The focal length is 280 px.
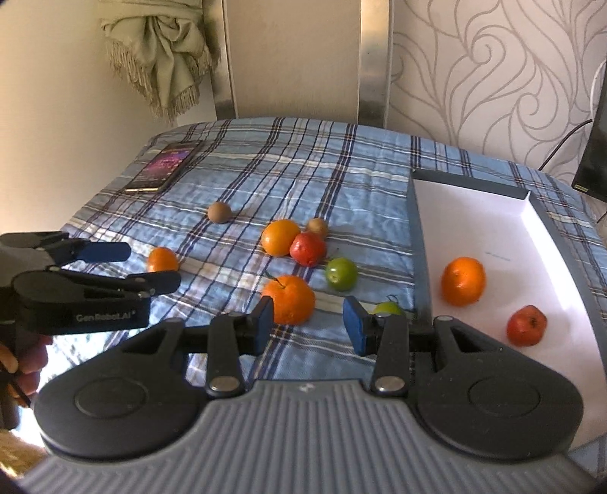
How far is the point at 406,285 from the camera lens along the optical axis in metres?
0.231

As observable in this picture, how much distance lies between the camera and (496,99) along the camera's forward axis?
43.8 centimetres

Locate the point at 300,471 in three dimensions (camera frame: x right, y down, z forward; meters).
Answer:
(-0.001, 0.038, 0.033)

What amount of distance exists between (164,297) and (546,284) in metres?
0.376

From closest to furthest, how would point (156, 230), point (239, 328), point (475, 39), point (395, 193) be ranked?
point (239, 328) < point (156, 230) < point (395, 193) < point (475, 39)

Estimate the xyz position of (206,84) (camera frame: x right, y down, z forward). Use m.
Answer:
(-0.242, -0.353, 0.574)

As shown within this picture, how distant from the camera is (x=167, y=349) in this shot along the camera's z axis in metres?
0.065

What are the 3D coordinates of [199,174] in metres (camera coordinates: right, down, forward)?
(-0.161, -0.087, 0.391)

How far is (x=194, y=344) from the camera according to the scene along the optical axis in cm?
7.9

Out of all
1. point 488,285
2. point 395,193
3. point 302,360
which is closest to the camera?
point 302,360

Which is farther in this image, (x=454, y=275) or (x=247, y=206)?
(x=247, y=206)

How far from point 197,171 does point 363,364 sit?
0.354 m

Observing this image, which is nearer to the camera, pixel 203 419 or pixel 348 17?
pixel 203 419

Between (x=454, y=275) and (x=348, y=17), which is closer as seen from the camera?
(x=454, y=275)

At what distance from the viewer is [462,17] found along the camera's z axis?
358mm

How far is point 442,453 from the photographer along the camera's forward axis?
3.4 centimetres

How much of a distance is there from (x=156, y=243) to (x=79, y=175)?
370 mm

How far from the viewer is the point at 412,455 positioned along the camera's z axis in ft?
0.114

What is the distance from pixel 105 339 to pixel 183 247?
0.127 meters

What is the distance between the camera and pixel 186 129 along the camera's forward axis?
52.4cm

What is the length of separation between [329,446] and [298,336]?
6.49 inches

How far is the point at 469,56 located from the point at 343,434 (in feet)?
2.017

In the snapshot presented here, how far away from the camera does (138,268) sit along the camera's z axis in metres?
0.253
